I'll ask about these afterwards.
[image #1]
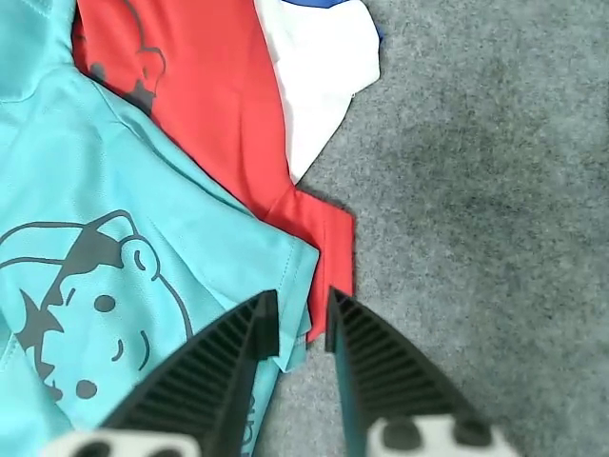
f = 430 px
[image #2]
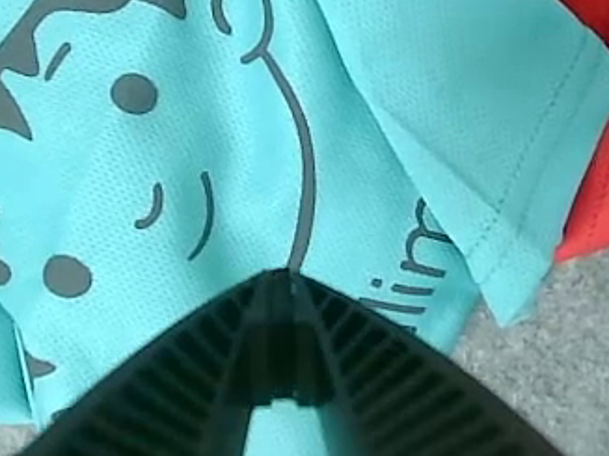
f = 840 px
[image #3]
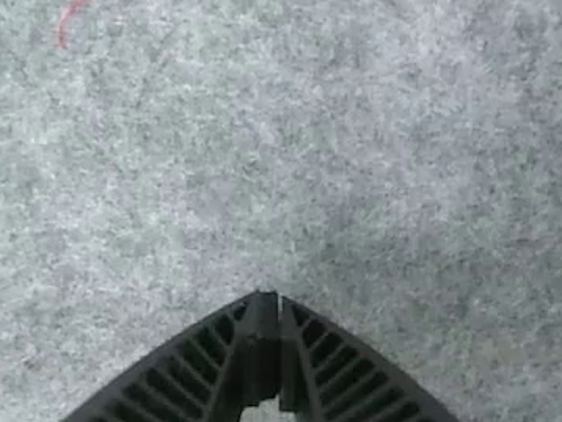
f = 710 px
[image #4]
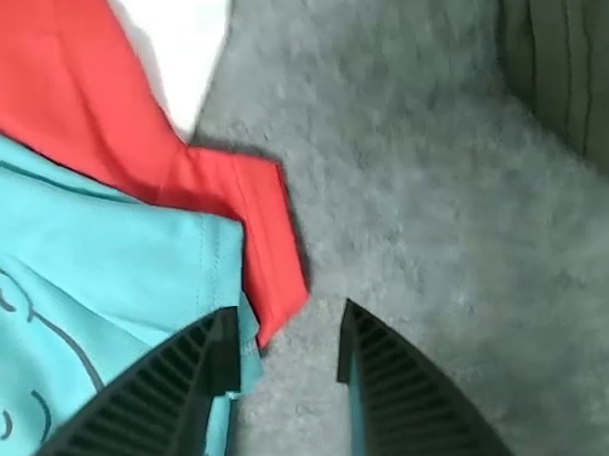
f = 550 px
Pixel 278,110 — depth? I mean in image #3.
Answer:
140 mm
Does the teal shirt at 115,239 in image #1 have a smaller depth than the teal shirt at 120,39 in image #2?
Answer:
No
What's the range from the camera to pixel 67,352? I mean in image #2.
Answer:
194 mm
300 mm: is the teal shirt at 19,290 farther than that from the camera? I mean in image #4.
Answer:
No
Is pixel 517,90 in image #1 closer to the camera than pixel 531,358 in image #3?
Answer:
No
